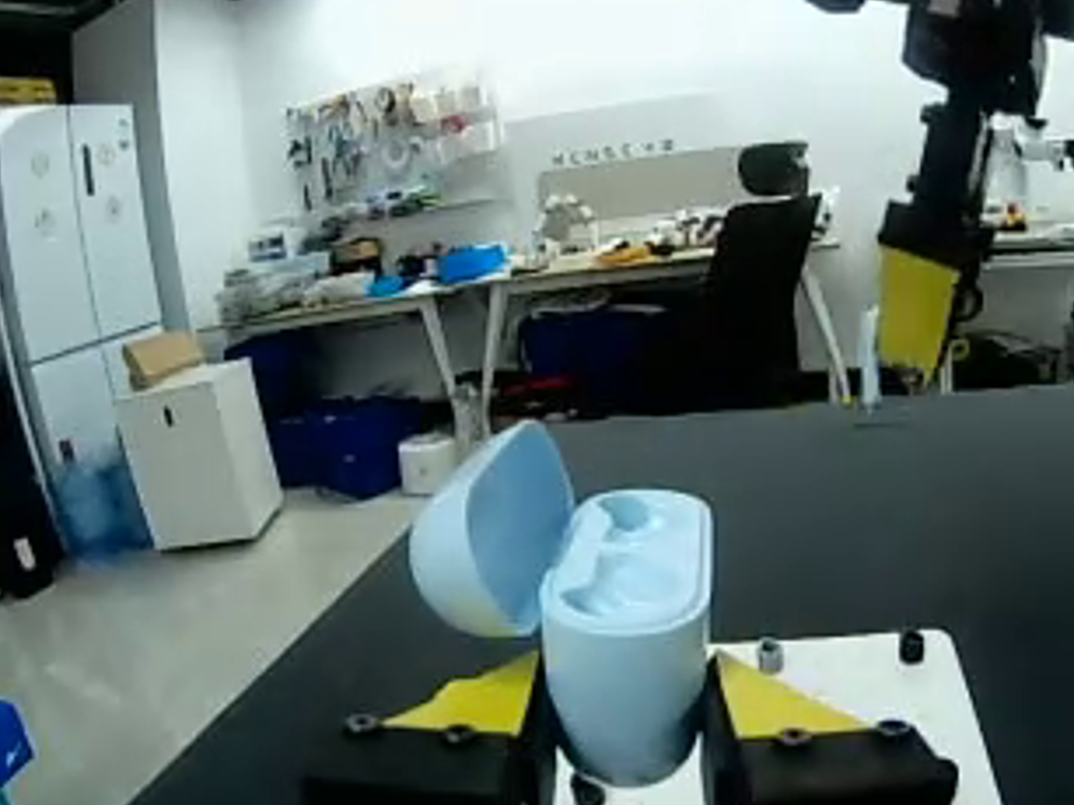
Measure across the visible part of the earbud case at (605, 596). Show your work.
Physical size ≈ 4.7 cm
Opposite edges: (475, 457), (697, 695)
Size in the image = √((697 - 475)² + (695 - 457)²) = 325 px
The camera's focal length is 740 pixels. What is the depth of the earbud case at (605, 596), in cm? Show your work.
Distance = focal length × physical size / size in the image = 740 × 4.7 / 325 = 10.7 cm
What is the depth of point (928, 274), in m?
0.184
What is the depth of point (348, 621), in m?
0.384
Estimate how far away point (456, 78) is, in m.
3.081
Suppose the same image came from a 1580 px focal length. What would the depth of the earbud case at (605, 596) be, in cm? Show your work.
Distance = focal length × physical size / size in the image = 1580 × 4.7 / 325 = 22.8 cm
